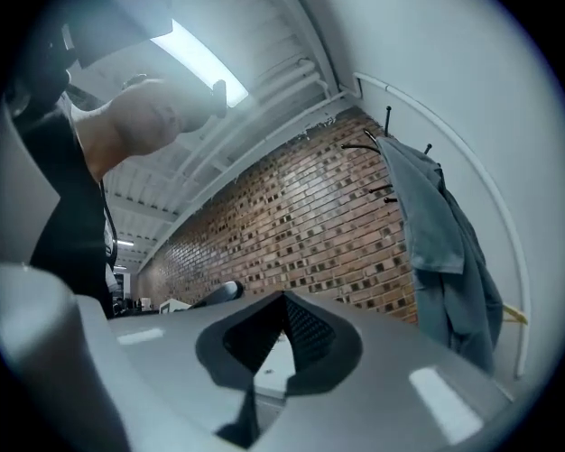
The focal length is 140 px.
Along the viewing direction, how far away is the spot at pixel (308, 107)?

134.0 centimetres.

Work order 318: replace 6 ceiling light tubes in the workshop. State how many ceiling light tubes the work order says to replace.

6 light tubes

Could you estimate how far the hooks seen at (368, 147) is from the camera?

50.1 centimetres.

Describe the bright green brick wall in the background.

The brick wall is brown, not green.

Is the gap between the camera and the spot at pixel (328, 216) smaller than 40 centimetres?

No.

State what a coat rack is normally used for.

It is used for hanging up coats and other clothing.

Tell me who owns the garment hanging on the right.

Can't tell from the photo.

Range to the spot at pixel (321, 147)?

106.0 centimetres.

